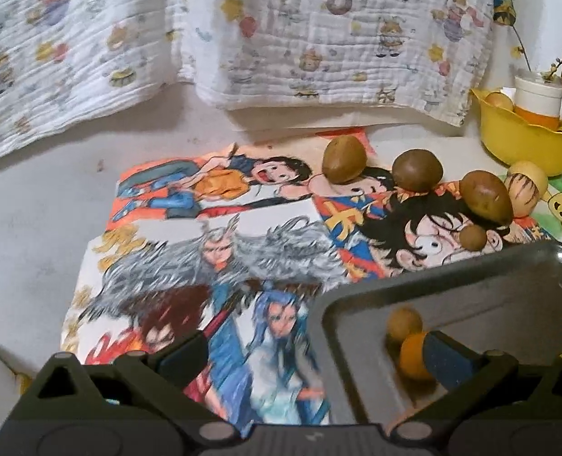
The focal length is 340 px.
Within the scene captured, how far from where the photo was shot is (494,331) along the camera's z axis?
218mm

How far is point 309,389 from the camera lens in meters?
0.202

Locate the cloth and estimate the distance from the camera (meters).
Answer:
(70,36), 0.317 meters

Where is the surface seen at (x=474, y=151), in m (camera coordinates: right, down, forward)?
(0.320, -0.134, 0.487)

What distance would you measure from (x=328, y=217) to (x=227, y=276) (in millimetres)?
124

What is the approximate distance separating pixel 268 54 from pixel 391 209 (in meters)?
0.238

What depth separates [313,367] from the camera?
8.46 inches

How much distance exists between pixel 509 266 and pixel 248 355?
9.93 inches

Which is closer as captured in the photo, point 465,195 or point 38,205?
point 465,195

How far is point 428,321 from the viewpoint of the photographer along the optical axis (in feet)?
0.775

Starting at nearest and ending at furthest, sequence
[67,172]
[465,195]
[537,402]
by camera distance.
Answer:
[537,402] < [465,195] < [67,172]

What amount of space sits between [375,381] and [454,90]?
0.463m

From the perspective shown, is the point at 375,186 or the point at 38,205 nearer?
the point at 375,186

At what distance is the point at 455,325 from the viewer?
230mm

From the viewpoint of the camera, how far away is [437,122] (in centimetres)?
51.4

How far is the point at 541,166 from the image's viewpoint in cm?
38.7

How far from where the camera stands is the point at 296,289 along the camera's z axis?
271 millimetres

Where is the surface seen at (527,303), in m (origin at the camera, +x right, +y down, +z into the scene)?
(0.218, 0.064, 0.234)
